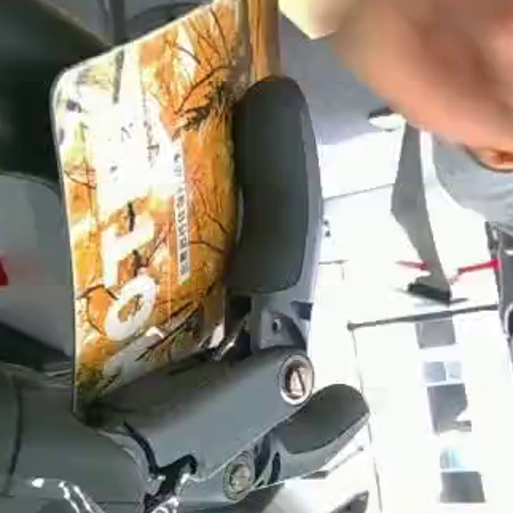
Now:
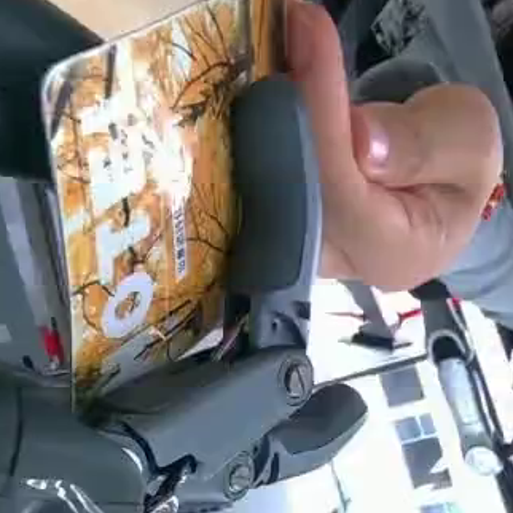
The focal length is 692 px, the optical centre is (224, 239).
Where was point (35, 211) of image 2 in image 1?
hidden
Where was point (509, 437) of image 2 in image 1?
out of view
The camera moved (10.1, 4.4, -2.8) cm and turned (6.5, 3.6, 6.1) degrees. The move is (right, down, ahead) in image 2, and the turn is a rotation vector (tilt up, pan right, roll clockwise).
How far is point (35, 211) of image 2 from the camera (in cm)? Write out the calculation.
Same point in image 1: hidden, so can't triangulate
Depth by eye ≈ 148.3 cm
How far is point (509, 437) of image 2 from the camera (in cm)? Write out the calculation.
Same point in image 1: out of view, so can't triangulate
Depth by eye ≈ 179.0 cm
